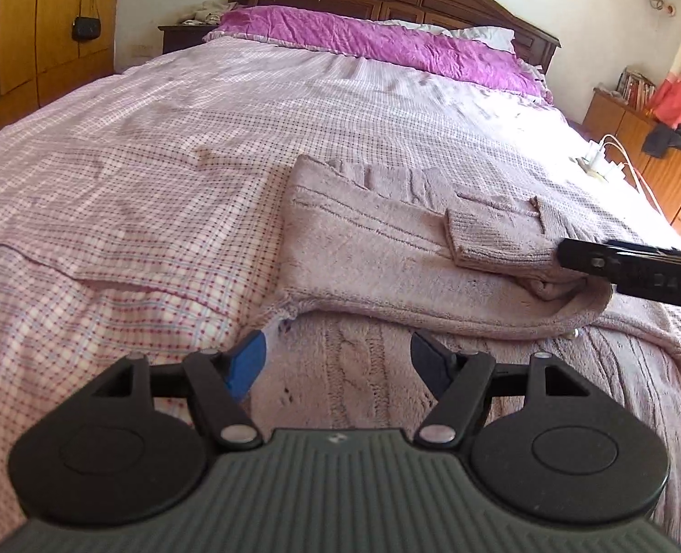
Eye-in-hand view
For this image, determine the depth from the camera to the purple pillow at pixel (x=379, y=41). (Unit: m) 1.187
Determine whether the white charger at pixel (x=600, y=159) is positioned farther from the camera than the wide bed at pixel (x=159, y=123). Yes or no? yes
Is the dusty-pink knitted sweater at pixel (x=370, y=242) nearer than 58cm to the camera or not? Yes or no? yes
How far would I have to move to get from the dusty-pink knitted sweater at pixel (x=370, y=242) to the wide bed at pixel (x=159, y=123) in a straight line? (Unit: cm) 32.5
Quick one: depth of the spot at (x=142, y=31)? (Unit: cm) 156.2
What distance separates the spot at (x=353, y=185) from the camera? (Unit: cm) 29.9
